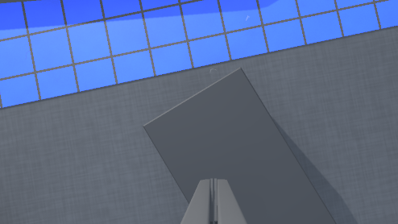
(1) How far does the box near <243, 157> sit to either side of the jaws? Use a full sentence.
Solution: Seen from the wrist camera, the box near <243, 157> is offset from the fingertips by 0.7 inches to the right.
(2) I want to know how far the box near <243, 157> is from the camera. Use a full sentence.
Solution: The box near <243, 157> lies at roughly 6.2 inches from the camera.
